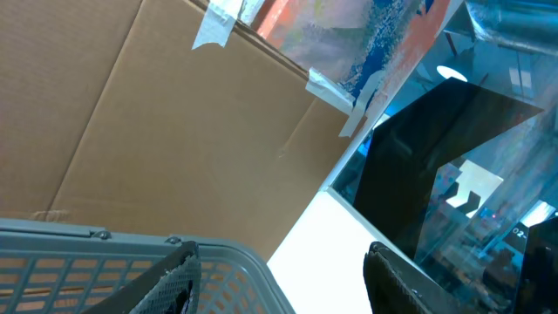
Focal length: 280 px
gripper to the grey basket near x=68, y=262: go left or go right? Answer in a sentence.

For alignment with the grey basket, the direction of travel is left.

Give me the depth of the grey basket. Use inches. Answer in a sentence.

The z-distance from the camera to the grey basket is 13.9 inches.

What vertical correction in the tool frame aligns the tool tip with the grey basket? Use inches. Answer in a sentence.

In the wrist camera image, the vertical offset of the grey basket from the gripper's pointing line is 8.0 inches down.

